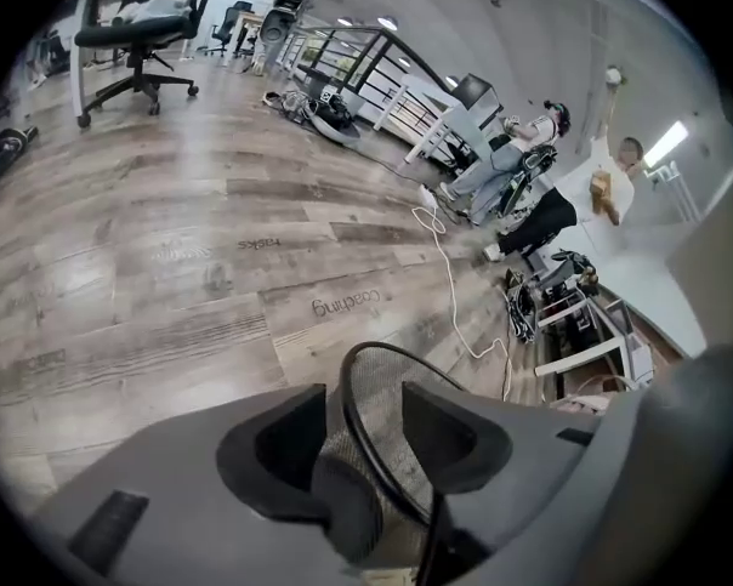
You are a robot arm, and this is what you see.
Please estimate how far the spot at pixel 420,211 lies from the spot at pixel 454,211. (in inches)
31.5 inches
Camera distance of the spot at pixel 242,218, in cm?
39.7 centimeters
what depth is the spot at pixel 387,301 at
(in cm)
54.0 centimeters
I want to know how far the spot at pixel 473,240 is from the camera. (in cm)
149.4 centimeters
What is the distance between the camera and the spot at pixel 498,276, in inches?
57.7 inches
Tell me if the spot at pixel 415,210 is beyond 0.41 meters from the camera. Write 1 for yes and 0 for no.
1
